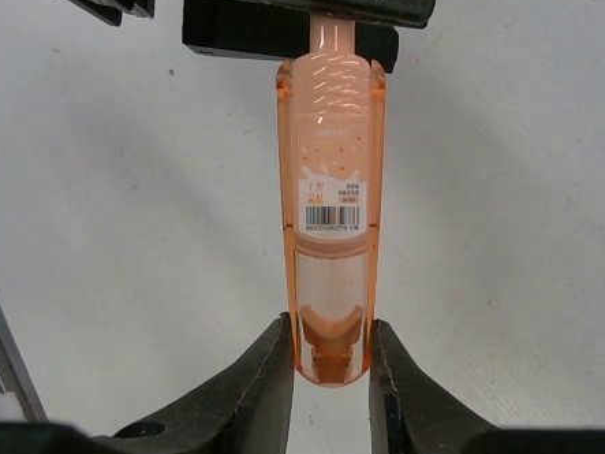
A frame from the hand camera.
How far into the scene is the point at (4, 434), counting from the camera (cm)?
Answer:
3.5 cm
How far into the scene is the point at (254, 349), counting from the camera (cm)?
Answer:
11.5 cm
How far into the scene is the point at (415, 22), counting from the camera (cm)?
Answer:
12.5 cm
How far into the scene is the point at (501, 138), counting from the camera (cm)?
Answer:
37.2 cm
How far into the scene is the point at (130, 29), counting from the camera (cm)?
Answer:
49.9 cm
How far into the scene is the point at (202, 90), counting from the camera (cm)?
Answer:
45.3 cm
